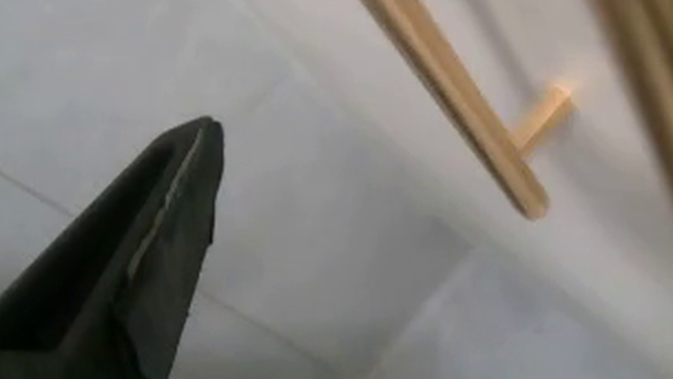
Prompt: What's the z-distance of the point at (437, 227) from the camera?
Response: 807 mm.

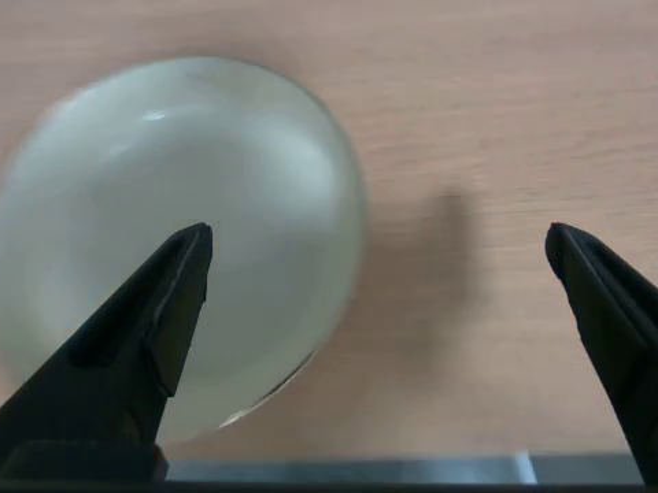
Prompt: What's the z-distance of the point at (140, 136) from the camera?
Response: 231 mm.

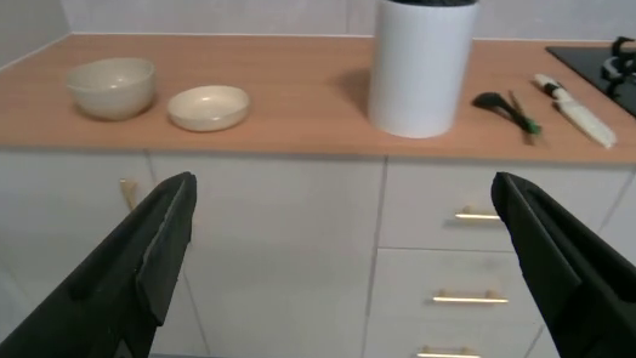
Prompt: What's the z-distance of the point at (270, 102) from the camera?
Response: 696 mm.

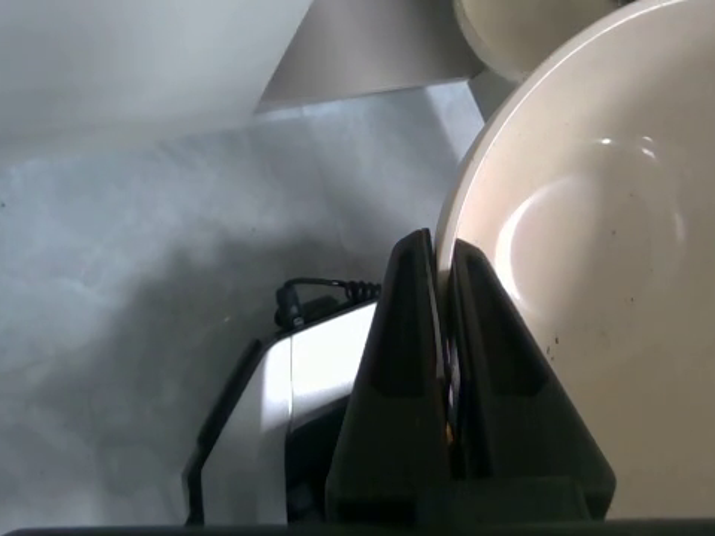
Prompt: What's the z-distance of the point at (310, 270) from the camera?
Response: 768 mm.

